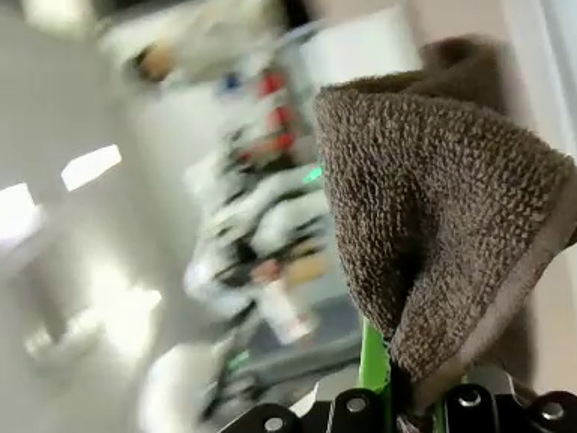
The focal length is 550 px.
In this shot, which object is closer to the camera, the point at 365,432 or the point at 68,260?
the point at 365,432

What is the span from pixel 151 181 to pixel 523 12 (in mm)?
5035

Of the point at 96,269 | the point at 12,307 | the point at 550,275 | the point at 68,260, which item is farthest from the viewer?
the point at 96,269

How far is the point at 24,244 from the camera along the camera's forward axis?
2.896 metres

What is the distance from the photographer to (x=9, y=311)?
2.527 meters

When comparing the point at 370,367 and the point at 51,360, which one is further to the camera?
the point at 51,360

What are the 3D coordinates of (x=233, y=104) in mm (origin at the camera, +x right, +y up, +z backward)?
(-514, 1036, -5004)

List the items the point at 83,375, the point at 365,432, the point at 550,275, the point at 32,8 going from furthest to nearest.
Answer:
the point at 32,8
the point at 83,375
the point at 550,275
the point at 365,432

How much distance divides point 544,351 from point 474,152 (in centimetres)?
44.3

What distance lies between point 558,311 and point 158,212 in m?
4.976

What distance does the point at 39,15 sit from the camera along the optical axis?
406.0cm

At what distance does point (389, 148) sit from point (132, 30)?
5.314m

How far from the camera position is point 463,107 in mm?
109

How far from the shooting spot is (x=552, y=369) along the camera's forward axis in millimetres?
465

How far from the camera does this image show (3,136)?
3006 mm

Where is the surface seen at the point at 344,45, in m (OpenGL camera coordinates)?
(0.064, 0.193, -0.599)

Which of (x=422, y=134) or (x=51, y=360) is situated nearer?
(x=422, y=134)

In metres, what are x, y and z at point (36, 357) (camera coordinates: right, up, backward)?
(-1.319, -0.750, -2.618)

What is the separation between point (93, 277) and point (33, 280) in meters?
0.782

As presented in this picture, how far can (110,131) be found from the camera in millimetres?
4922

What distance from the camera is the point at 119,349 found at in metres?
3.635

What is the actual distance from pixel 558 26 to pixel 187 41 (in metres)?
2.352

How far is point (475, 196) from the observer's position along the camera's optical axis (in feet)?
0.343
